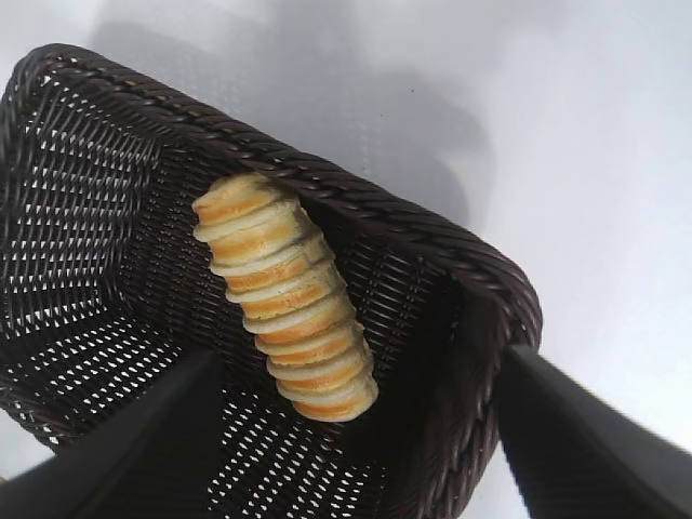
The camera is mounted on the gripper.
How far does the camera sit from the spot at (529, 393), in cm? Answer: Its depth is about 10 cm.
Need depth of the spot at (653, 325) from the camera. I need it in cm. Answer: I'd estimate 31 cm.
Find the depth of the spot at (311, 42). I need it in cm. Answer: 36 cm from the camera.
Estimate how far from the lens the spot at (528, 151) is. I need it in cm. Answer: Depth: 33 cm.
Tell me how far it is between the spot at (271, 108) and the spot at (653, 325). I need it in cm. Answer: Straight line: 26 cm.
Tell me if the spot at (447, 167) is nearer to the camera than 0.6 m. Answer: Yes.
